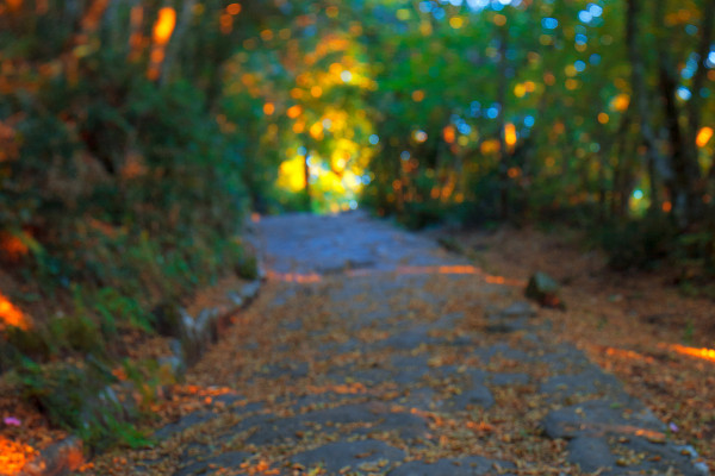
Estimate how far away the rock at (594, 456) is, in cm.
306.4
